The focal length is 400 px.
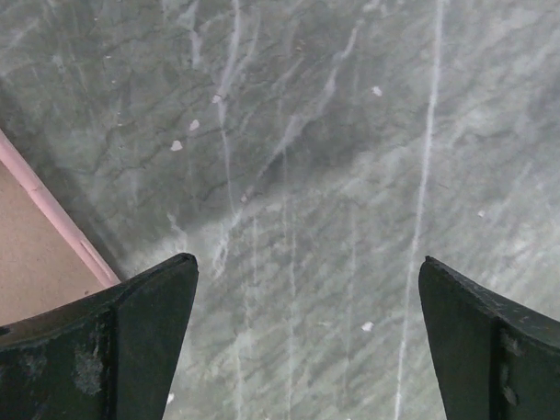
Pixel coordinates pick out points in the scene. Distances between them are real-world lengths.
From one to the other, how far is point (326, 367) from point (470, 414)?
0.140 meters

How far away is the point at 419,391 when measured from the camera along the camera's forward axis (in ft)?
0.860

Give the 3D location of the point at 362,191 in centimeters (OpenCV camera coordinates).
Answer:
(4.2, -0.9, 19.6)

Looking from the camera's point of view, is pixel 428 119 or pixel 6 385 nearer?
pixel 6 385

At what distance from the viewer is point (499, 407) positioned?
76mm

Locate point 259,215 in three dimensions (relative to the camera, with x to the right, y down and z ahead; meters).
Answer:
(-0.008, 0.003, 0.182)

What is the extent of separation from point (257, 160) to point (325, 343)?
0.364ft

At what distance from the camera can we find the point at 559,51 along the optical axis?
8.42 inches

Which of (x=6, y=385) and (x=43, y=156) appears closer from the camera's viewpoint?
(x=6, y=385)

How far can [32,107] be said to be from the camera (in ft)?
0.465

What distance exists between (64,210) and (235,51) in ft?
0.288

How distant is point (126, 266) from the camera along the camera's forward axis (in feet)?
0.553

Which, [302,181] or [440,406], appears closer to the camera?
[302,181]

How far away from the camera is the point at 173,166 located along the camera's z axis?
16.3cm

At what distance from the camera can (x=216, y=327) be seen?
0.192 meters

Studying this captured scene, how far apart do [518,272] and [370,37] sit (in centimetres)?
19.6

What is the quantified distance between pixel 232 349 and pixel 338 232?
0.078 m

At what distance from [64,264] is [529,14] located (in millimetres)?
251

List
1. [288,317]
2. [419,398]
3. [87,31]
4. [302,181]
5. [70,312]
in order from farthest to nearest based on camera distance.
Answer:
[419,398], [288,317], [302,181], [87,31], [70,312]

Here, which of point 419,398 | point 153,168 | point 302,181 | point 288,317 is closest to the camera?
point 153,168

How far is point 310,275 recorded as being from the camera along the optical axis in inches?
7.92

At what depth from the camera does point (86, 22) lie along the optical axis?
0.139m

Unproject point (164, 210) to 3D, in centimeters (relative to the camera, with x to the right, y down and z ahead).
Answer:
(-4.6, 0.0, 16.7)
